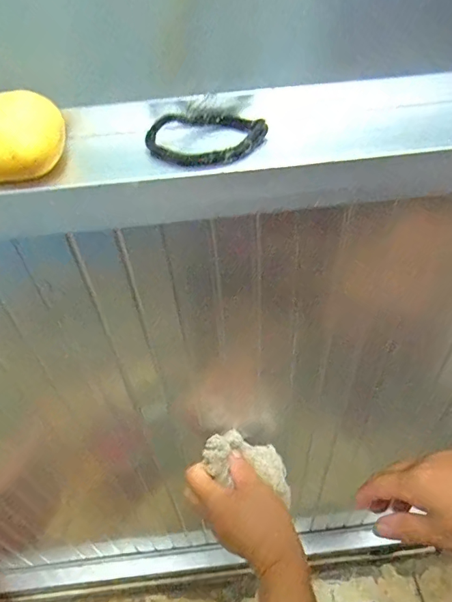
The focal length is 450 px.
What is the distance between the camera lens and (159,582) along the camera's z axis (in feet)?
2.415

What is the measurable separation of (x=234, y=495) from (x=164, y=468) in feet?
1.795

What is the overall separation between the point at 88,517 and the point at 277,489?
23.63 inches

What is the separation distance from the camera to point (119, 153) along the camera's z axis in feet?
0.695

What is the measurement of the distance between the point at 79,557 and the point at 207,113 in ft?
2.479

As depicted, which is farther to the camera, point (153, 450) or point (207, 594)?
point (153, 450)

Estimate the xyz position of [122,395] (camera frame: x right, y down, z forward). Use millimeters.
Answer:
(-181, 166, 780)

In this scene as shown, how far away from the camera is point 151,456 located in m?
0.893

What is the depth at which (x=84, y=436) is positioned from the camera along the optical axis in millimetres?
805

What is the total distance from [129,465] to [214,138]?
0.800 m

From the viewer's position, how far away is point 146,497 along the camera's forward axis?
932 mm

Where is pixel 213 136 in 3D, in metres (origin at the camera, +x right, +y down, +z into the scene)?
(-0.006, -0.081, 0.218)

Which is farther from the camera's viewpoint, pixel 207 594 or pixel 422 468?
pixel 207 594

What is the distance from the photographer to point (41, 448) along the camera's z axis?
30.20 inches

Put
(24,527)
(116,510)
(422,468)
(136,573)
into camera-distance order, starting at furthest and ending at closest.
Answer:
(116,510), (24,527), (136,573), (422,468)

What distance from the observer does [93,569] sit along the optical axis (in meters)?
0.724

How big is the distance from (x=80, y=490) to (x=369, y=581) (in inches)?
21.10

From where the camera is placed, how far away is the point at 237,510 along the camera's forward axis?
40.4cm

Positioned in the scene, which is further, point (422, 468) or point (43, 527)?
point (43, 527)

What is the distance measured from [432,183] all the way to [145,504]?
35.73 inches

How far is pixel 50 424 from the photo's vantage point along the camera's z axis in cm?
75.8

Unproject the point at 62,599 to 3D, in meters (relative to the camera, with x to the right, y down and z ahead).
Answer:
(-0.275, 0.502, 0.747)

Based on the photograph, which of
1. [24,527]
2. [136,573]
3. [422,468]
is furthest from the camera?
[24,527]
